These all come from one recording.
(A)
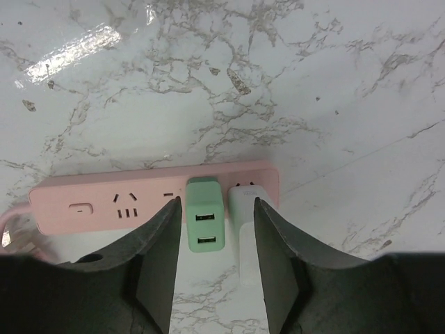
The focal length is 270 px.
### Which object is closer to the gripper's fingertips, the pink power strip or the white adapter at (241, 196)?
The white adapter.

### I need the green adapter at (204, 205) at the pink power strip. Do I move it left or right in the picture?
Left.

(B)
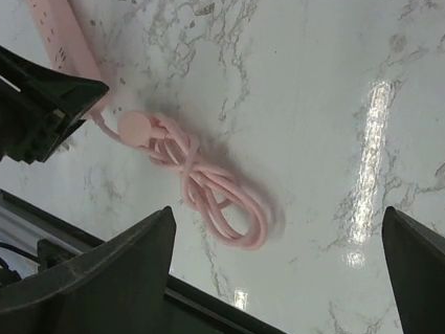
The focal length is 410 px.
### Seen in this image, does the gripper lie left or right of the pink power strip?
Right.

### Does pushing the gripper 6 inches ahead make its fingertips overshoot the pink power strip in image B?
Nope.

